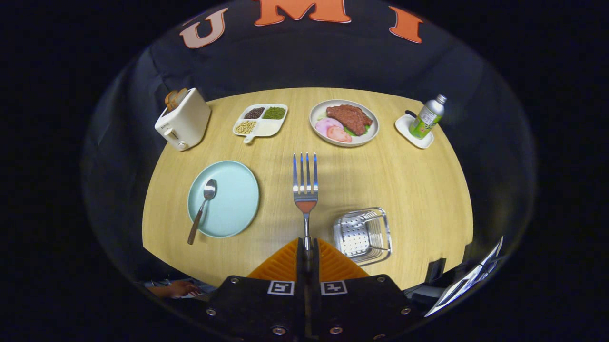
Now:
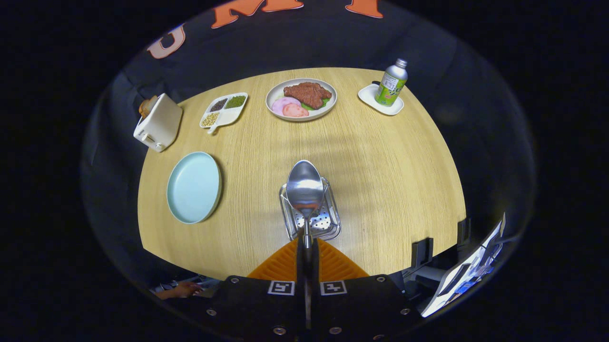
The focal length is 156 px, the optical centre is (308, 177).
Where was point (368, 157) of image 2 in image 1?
[402, 187]
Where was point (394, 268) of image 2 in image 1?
[411, 283]
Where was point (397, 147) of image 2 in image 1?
[426, 179]
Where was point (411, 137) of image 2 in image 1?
[437, 170]
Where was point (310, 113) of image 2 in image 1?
[353, 139]
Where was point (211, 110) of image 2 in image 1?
[246, 117]
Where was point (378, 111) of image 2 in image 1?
[412, 143]
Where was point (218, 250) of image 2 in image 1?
[245, 267]
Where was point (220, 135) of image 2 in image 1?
[256, 147]
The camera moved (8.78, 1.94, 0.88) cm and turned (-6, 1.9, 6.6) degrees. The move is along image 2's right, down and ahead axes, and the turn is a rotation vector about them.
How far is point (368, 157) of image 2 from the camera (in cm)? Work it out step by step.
Match in image 1: (402, 187)
Lens distortion: too large to triangulate
Depth ≈ 34.1 cm
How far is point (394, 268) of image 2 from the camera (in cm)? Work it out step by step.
Match in image 1: (411, 283)
Lens distortion: too large to triangulate
Depth ≈ 25.6 cm
